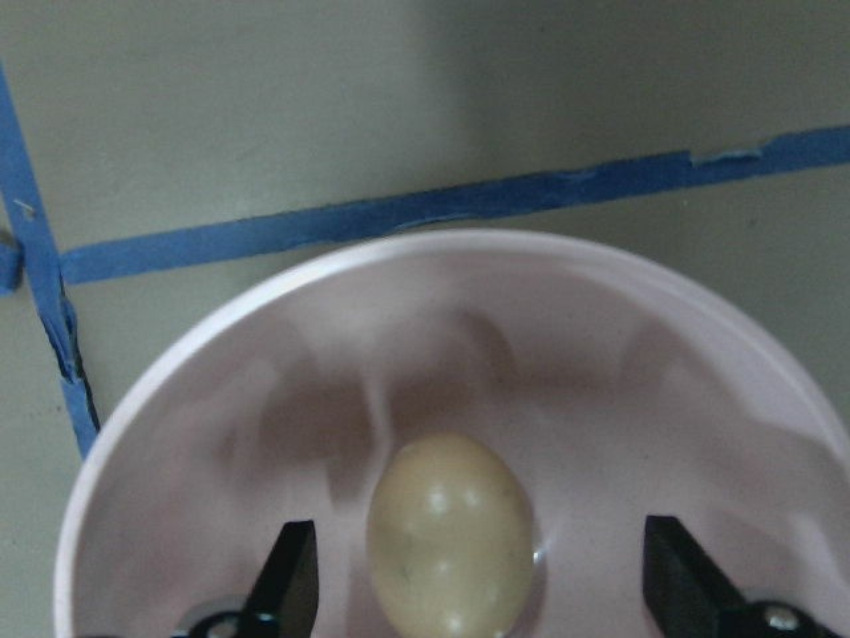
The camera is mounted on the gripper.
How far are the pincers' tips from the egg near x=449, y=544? The gap is 0.019 m.
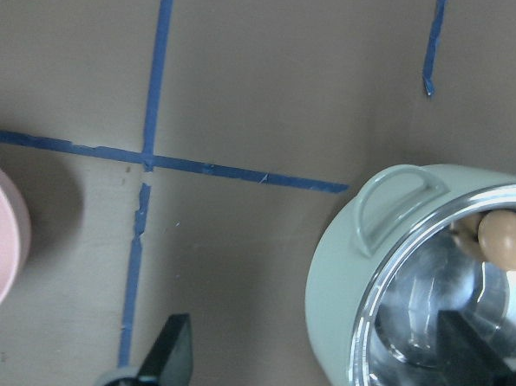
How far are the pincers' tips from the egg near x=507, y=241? The gap is 0.243 m.
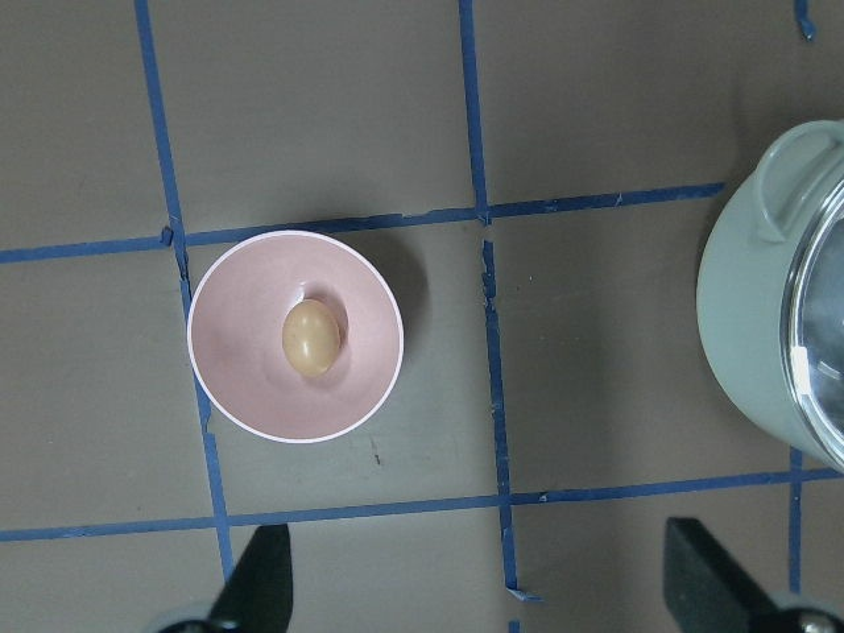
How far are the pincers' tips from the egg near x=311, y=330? The gap is 0.312 m.
